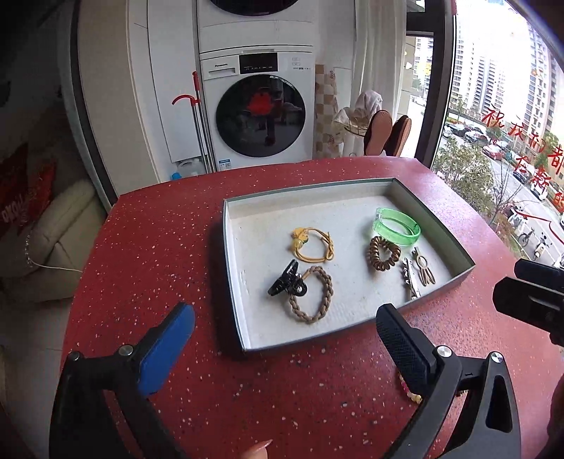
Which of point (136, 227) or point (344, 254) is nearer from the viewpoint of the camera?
point (344, 254)

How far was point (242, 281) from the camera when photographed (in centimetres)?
23.7

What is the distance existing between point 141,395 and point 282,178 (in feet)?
1.283

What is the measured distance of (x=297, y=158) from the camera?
1275mm

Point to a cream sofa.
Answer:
(45, 240)

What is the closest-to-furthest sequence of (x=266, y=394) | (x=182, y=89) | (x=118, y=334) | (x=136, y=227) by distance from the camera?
(x=266, y=394) < (x=118, y=334) < (x=136, y=227) < (x=182, y=89)

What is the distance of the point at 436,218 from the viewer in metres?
0.261

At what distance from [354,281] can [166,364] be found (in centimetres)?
20.5

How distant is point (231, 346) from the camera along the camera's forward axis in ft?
0.614

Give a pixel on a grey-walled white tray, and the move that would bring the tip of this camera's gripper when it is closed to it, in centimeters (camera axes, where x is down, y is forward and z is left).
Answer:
(246,347), offset (5.3, 3.2, 3.1)

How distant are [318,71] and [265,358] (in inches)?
53.10

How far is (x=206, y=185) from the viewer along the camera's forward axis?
39.1cm

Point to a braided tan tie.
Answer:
(311, 292)

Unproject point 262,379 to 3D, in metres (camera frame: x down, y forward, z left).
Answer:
(0.122, 0.165, 0.020)

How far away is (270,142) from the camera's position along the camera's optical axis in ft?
3.789

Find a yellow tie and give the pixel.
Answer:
(311, 244)

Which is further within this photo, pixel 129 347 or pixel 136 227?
pixel 136 227

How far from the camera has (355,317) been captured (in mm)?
202

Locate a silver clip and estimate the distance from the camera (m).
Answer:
(411,278), 0.225 m

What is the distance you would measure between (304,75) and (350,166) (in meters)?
0.872

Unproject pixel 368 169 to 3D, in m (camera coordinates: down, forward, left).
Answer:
(-0.154, 0.426, -0.179)

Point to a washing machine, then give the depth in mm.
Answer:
(260,113), 1019 mm

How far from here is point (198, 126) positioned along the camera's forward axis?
2.706 feet
